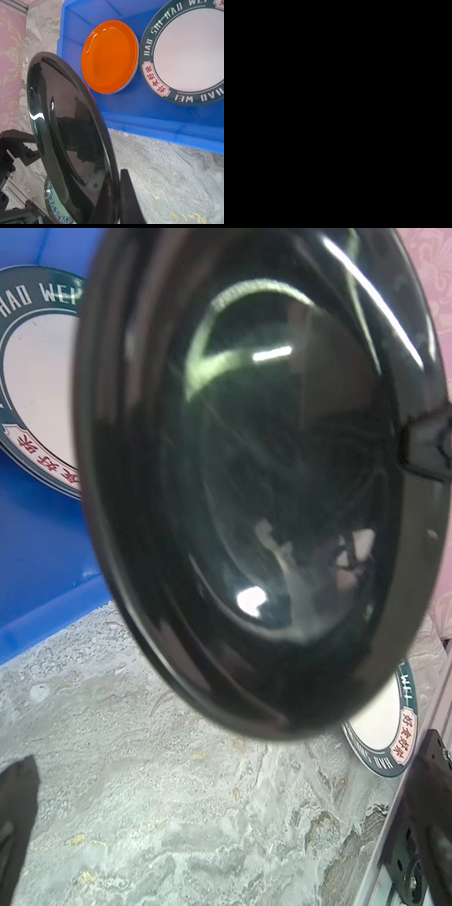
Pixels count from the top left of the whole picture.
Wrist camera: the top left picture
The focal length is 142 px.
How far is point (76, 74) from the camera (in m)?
0.090
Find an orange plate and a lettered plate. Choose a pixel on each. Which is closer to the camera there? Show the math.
Orange plate: pixel (109, 58), depth ≈ 32.0 cm
Lettered plate: pixel (198, 48), depth ≈ 23.5 cm
Comparison: 23.5 < 32.0
Closer: lettered plate
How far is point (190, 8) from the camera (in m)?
0.242
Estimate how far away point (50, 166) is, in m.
0.172
